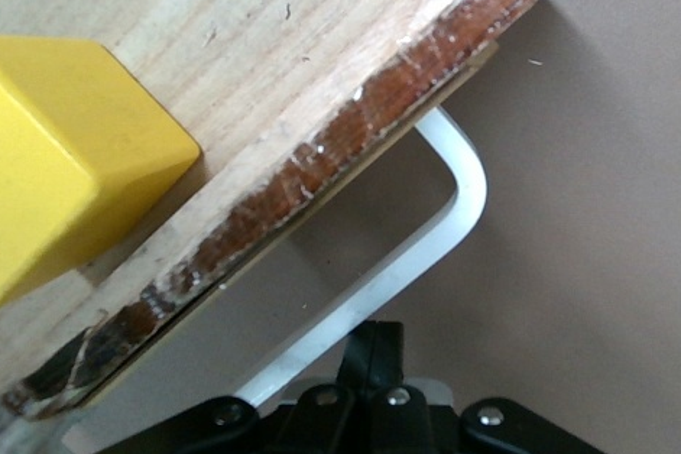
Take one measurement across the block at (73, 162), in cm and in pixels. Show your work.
True size ≈ 6.5 cm
Endpoints: (73, 39), (73, 268)
Size in pixels = 268 - 39 = 229 px
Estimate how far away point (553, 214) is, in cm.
28.0
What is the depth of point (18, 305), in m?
0.193
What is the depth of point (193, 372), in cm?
31.9
